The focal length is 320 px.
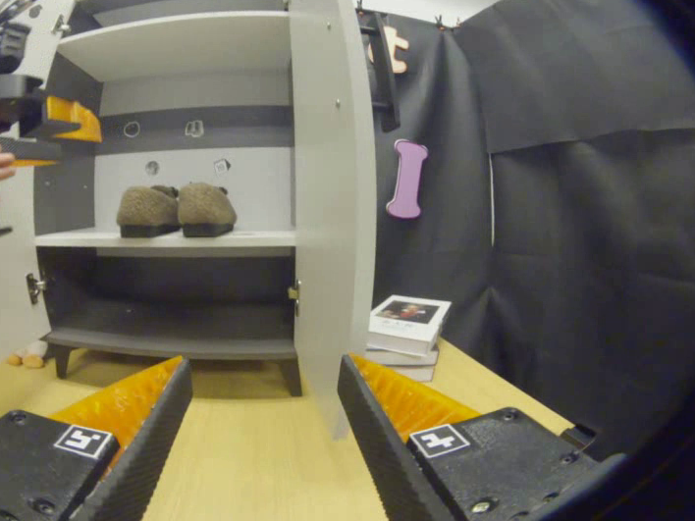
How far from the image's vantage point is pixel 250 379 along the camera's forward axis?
554mm

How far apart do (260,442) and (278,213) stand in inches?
21.53

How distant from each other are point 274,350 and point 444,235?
832mm

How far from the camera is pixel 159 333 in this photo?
46.7 centimetres

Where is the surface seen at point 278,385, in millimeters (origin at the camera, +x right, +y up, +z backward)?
(-116, -270, -545)

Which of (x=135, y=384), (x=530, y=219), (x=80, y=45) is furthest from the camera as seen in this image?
(x=530, y=219)

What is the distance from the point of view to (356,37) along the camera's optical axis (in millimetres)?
188

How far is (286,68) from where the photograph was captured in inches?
24.48

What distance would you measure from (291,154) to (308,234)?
397mm

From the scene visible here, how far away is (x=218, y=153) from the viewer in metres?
0.645

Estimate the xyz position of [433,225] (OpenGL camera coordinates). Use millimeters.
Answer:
(311, 134, -1088)

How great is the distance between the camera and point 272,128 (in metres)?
0.666

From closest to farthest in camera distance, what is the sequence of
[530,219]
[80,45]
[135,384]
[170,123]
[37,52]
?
1. [135,384]
2. [37,52]
3. [80,45]
4. [170,123]
5. [530,219]

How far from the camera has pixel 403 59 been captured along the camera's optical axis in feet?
3.210

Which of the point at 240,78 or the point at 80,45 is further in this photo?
the point at 240,78

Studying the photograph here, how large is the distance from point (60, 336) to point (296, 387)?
0.443 m

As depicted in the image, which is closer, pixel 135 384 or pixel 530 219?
pixel 135 384

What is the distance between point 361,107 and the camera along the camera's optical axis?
20.1 centimetres

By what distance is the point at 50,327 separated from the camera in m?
0.370

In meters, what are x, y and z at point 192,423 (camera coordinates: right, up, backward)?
(-0.220, -0.302, -0.392)

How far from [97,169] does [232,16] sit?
530 millimetres

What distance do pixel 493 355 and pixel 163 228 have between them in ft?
4.174
